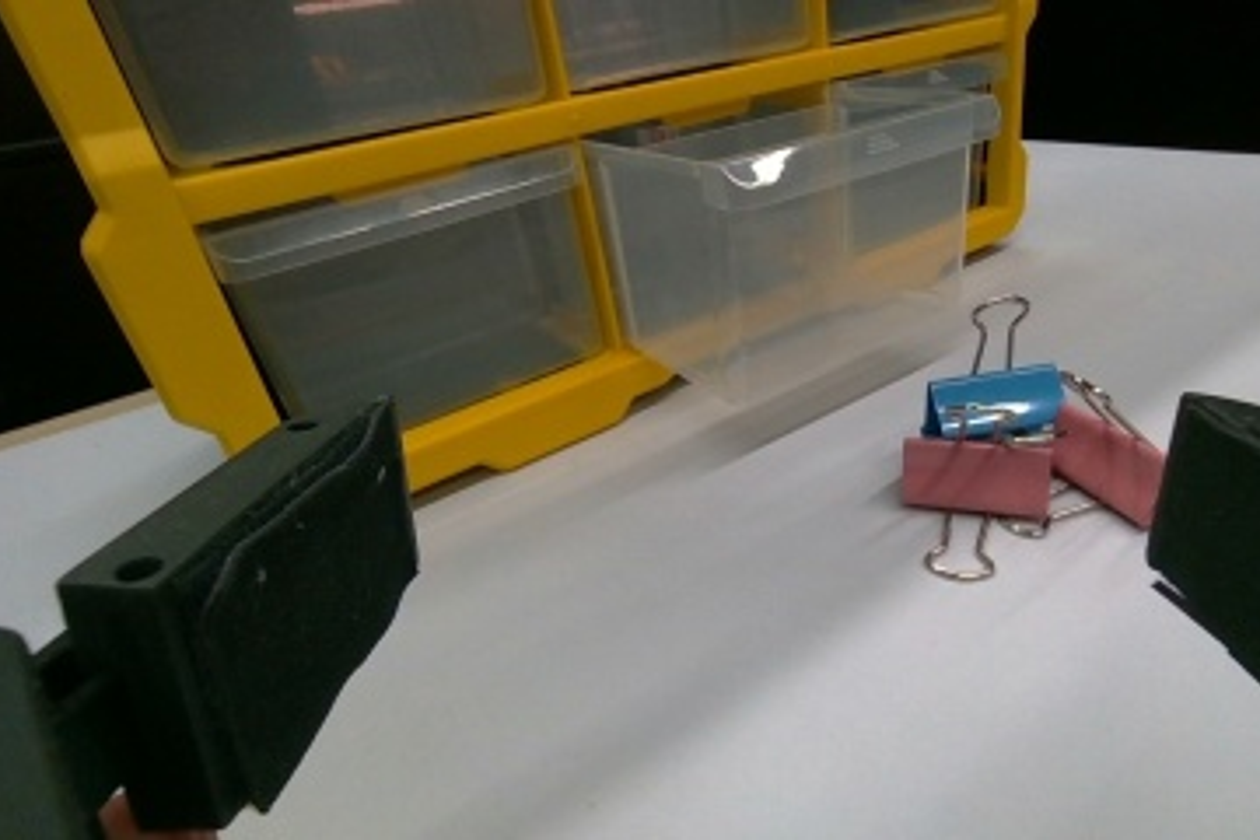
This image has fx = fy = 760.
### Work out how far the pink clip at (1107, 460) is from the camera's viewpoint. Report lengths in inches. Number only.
8.6

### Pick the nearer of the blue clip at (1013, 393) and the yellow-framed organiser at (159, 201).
yellow-framed organiser

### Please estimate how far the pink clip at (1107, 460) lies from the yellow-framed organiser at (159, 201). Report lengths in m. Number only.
0.267

